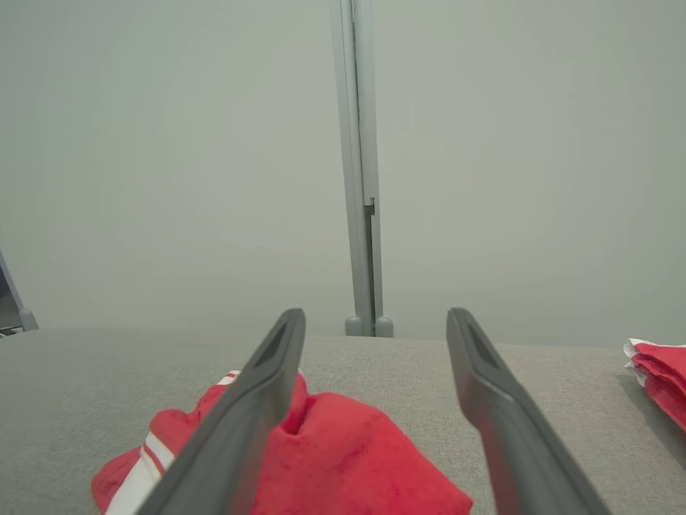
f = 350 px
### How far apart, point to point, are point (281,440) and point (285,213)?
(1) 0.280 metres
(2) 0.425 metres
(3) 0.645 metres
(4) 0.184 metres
3

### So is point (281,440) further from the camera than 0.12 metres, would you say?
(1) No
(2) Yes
2

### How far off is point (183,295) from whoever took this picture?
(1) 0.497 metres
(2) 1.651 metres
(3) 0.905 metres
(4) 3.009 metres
3

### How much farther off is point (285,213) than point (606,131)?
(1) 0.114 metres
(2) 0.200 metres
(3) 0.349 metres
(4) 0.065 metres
2

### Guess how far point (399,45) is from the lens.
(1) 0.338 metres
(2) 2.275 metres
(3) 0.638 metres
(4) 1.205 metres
3

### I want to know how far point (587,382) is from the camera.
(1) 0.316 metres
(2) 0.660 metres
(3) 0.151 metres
1

